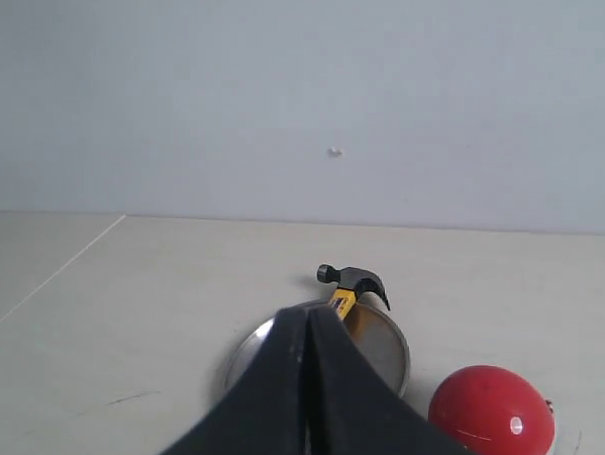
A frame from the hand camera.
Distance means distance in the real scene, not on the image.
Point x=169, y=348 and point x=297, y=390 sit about 600 millimeters from each other.
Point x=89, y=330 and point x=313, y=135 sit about 424 millimeters from each other.
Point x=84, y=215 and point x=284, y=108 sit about 609 millimeters from each other.
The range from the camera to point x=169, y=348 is 646 millimeters.
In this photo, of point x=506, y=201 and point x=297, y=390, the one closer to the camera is point x=297, y=390.
